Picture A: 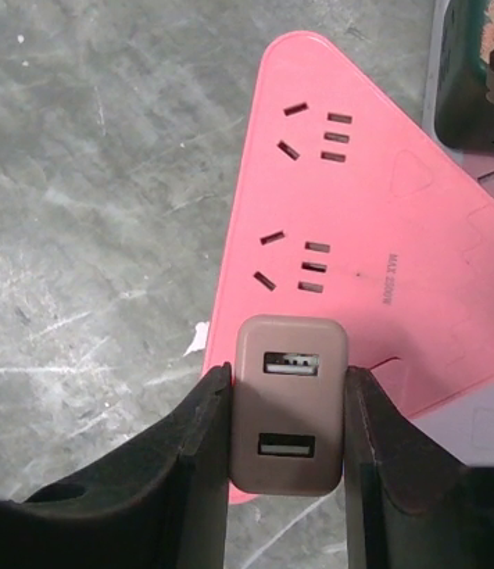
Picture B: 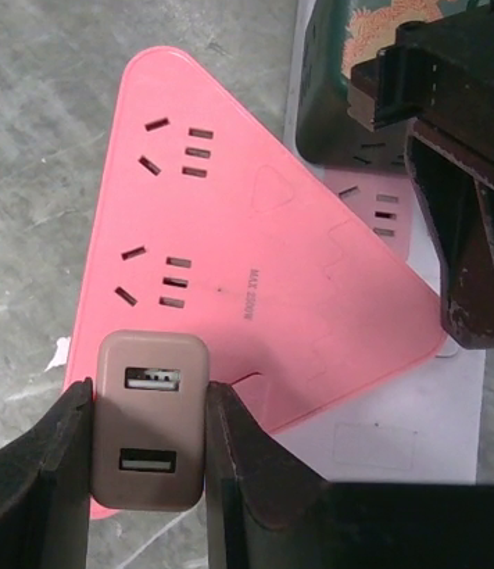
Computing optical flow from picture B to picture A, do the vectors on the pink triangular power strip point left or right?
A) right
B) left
A) right
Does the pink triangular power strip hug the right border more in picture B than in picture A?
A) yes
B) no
B) no
